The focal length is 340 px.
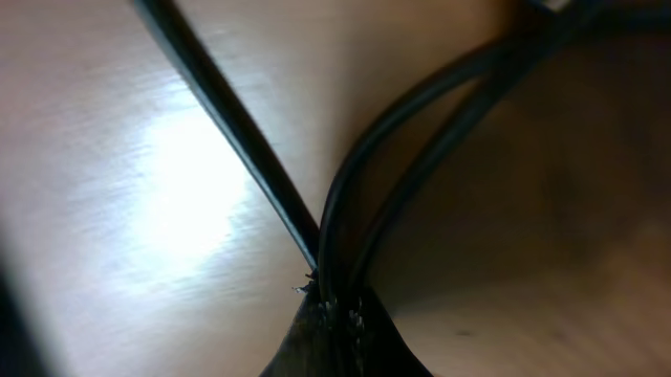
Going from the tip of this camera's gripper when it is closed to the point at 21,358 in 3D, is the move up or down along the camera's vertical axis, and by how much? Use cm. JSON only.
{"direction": "down", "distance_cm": 2.1}

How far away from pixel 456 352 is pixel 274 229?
0.068 meters

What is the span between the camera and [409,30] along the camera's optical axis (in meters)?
0.065

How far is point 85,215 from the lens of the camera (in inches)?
3.41

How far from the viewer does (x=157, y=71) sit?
2.78 inches

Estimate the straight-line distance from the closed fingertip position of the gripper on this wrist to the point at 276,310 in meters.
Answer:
0.016

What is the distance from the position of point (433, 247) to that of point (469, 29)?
0.165 feet

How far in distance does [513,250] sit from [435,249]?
0.065ft

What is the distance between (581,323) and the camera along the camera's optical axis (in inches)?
3.80

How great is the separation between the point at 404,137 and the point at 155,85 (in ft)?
0.179

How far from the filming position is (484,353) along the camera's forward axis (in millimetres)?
103

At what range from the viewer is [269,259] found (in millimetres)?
90

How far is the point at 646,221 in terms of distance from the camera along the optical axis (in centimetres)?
8.2

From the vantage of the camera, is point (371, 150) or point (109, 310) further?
point (109, 310)

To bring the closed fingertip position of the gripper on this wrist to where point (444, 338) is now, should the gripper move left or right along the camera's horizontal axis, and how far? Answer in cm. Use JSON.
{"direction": "right", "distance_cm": 3.3}

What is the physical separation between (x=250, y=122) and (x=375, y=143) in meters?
0.028

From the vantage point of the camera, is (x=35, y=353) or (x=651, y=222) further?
(x=35, y=353)

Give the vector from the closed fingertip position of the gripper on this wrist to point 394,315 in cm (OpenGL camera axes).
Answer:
(1.8, -0.2, -0.2)

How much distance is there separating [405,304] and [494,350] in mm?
34

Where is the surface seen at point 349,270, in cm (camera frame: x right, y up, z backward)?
(0.5, -2.2, -8.9)

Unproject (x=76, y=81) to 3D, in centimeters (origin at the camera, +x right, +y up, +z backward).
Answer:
(-5.5, 2.3, -7.2)

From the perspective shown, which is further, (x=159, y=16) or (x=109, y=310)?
(x=109, y=310)

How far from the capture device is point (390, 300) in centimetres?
9.4

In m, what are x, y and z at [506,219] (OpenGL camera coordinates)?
(0.042, -0.008, -0.082)

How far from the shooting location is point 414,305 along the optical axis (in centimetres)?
9.5
